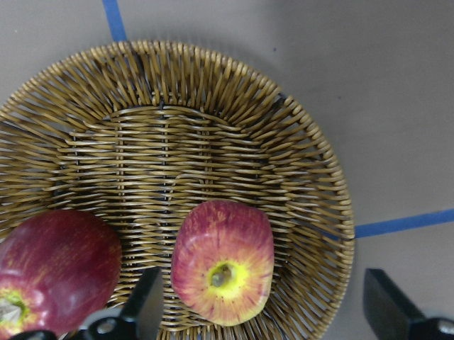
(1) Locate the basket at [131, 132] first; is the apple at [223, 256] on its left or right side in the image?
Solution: right
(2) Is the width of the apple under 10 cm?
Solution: yes
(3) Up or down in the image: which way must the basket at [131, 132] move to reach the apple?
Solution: down
